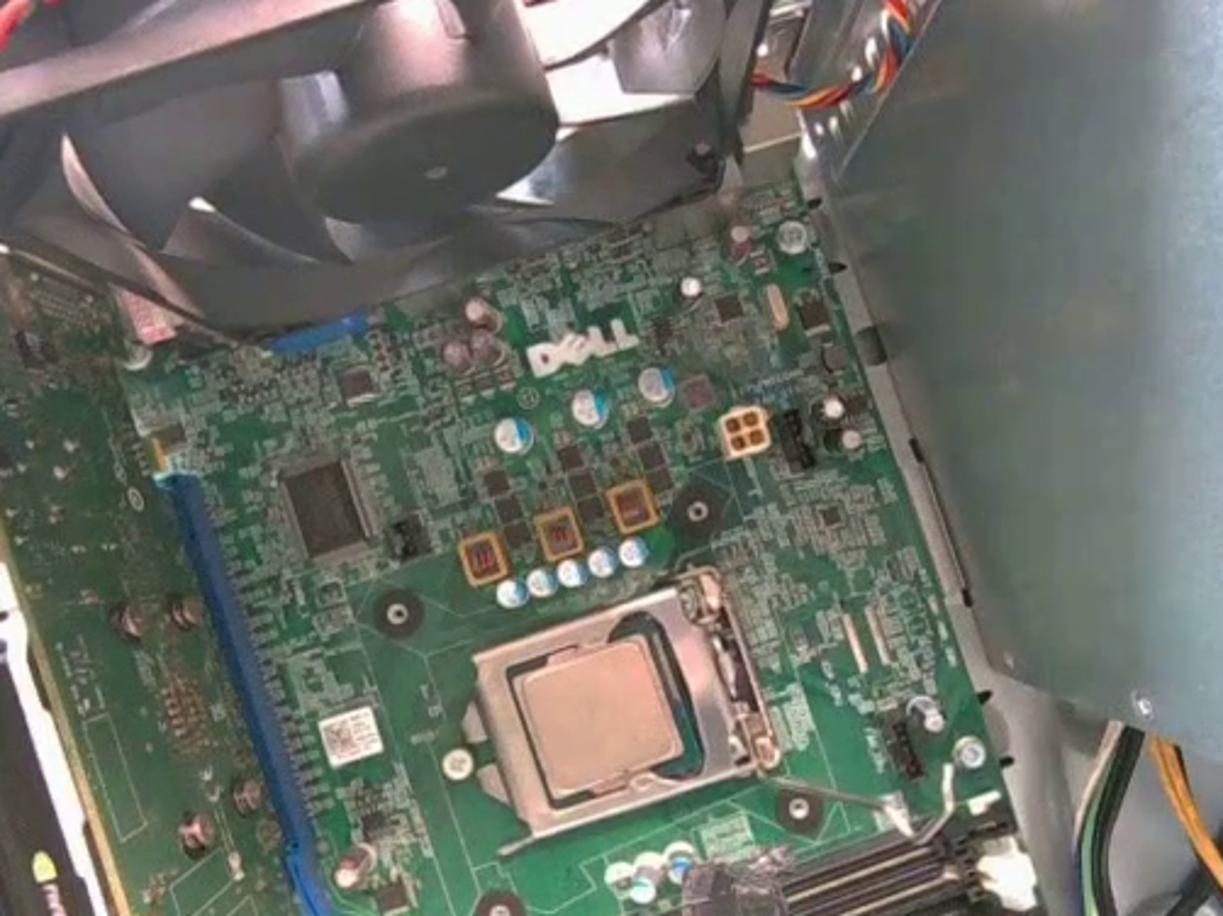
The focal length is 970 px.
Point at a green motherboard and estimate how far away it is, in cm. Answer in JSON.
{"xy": [544, 561], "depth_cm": 22.8}
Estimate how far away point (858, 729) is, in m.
0.232
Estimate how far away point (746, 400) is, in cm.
23.3
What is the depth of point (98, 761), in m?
0.159
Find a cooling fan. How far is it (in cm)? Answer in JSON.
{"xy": [291, 115], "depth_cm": 11.9}
